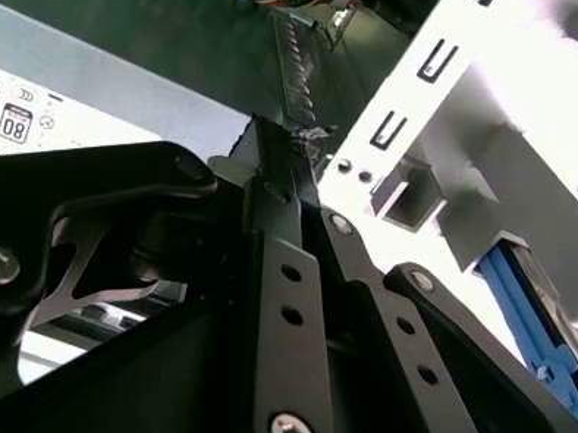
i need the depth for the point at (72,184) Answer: Roughly 0.09 m
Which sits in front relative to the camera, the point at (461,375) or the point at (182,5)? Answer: The point at (461,375)
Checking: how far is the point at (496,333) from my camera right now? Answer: Roughly 0.45 m
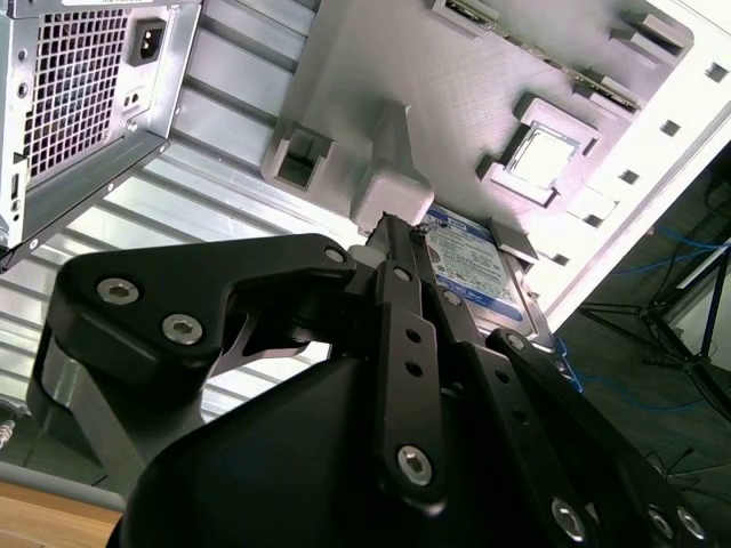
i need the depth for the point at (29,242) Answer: Roughly 0.19 m
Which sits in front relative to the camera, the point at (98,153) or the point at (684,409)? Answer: The point at (98,153)
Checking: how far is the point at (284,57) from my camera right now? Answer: Roughly 0.29 m
